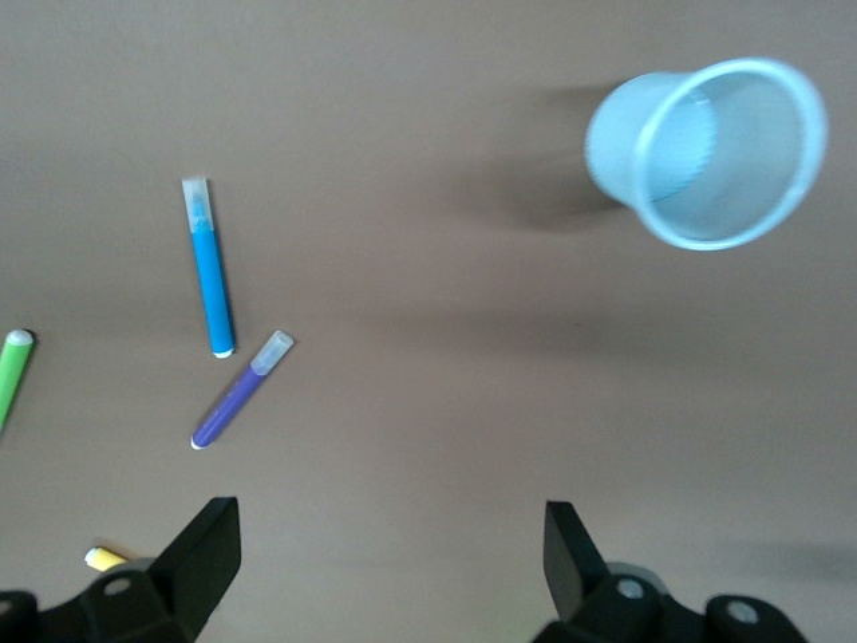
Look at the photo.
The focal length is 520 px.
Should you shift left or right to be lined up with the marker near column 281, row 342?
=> left
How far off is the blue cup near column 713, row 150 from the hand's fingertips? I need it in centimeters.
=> around 30.6 cm
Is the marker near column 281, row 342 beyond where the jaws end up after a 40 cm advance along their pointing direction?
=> no
